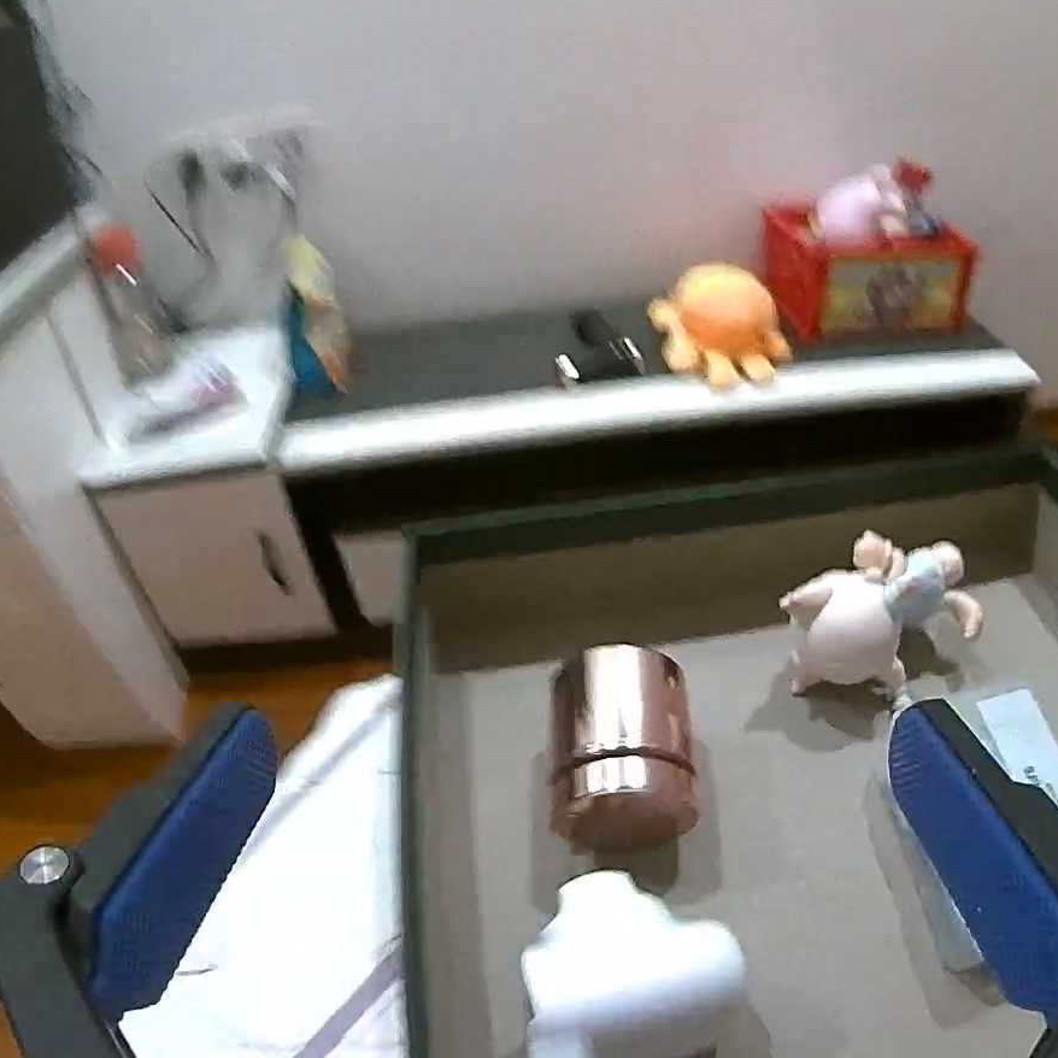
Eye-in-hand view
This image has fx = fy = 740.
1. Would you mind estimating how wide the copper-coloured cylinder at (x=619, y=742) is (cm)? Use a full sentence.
The real-world width of the copper-coloured cylinder at (x=619, y=742) is close to 4.3 centimetres.
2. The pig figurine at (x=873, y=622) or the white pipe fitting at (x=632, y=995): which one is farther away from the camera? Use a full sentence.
Of the pig figurine at (x=873, y=622) and the white pipe fitting at (x=632, y=995), the more distant from the viewpoint is the pig figurine.
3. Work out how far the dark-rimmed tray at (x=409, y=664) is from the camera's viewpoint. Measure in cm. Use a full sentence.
Measured from the camera, the dark-rimmed tray at (x=409, y=664) is 22.4 centimetres away.
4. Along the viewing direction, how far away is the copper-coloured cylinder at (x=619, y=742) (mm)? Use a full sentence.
From the lens, the copper-coloured cylinder at (x=619, y=742) is about 205 millimetres away.
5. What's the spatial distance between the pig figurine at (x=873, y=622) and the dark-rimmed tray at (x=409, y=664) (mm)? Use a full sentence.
Taking depth into account, the pig figurine at (x=873, y=622) and the dark-rimmed tray at (x=409, y=664) are 154 millimetres apart.
